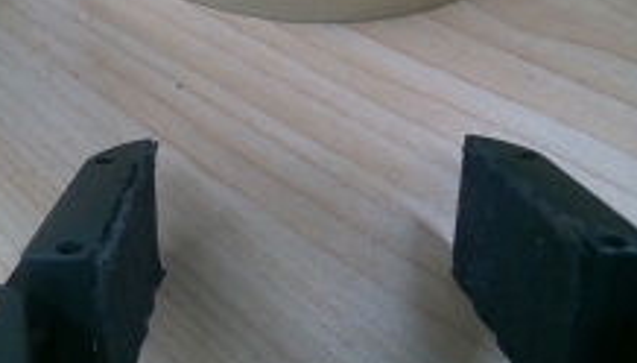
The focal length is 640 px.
Answer this for the image: pixel [176, 320] closer to the camera than pixel [106, 361]? -> No.
Give me the depth of pixel [92, 244]. Use a full sentence. -> Looking through the camera, pixel [92, 244] is about 2.5 inches away.
How far into the scene is pixel [141, 253], counting from the camera? Use a full sentence. -> The distance from the camera to pixel [141, 253] is 3.2 inches.
Depth reading at pixel [284, 95]? Use a full sentence. -> Looking through the camera, pixel [284, 95] is about 5.0 inches away.
Find the distance between pixel [448, 51] and the camera. Use a full sentence. -> The camera is separated from pixel [448, 51] by 5.3 inches.
